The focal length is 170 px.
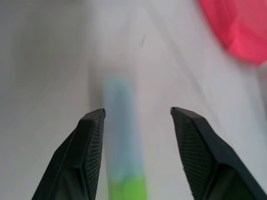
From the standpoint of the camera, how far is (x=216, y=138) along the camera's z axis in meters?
0.064

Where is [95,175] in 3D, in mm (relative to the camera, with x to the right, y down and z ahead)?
(-16, 34, 73)

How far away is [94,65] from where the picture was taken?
0.146m

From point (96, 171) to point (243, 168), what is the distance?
0.190 ft

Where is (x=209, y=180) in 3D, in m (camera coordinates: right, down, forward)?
(0.029, 0.030, 0.060)

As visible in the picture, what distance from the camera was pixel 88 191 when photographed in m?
0.066

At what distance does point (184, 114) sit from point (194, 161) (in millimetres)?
22

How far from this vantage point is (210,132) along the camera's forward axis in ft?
0.216

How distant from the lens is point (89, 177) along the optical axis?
0.212ft

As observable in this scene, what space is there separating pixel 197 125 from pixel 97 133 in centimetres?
4.5

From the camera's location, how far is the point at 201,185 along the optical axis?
0.065 metres

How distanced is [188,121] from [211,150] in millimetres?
18

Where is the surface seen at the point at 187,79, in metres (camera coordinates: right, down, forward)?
(0.070, -0.024, 0.204)

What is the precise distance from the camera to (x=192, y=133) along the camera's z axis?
0.071 meters

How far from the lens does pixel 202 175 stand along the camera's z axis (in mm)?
63

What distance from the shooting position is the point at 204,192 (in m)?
0.063
